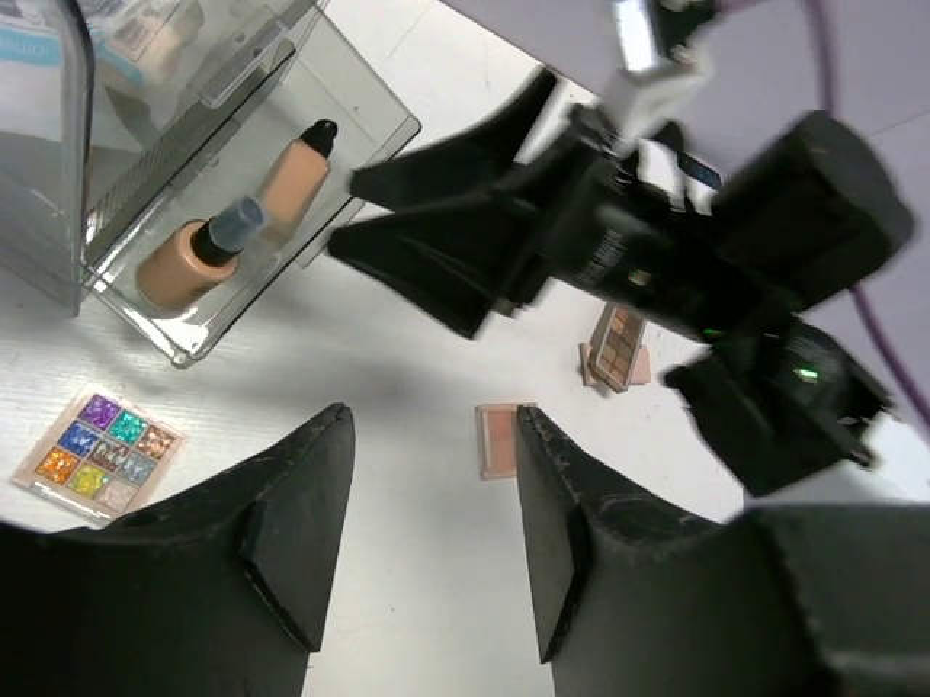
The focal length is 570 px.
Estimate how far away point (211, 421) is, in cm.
40.3
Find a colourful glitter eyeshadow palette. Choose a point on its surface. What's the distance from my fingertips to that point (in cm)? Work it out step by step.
Where the fingertips would meet: pixel (433, 418), depth ~ 14.9 cm
Colourful glitter eyeshadow palette: pixel (98, 463), depth ~ 35.9 cm
Forward = object depth - fingertip depth = 35.9 - 14.9 = 21.0 cm
Right of the fingertips ~ -22.1 cm
Down from the fingertips ~ 5.3 cm
Total distance = sqrt(forward**2 + right**2 + down**2) = sqrt(21.0**2 + (-22.1)**2 + 5.3**2) = 30.9 cm
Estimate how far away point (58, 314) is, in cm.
36.3
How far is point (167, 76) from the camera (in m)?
0.285
